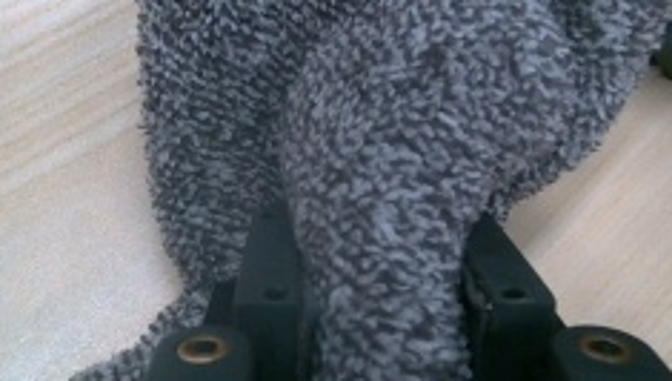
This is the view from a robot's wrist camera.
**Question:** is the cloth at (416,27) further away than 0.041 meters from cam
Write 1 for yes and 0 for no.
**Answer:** 1

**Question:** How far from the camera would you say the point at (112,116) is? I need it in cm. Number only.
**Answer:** 13.2

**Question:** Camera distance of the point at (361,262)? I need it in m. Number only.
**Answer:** 0.075

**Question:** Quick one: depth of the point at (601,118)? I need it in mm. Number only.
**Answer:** 97

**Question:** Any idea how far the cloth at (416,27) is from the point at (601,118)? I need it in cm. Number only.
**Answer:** 3.3

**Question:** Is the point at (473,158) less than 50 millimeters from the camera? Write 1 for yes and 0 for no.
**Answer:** 0

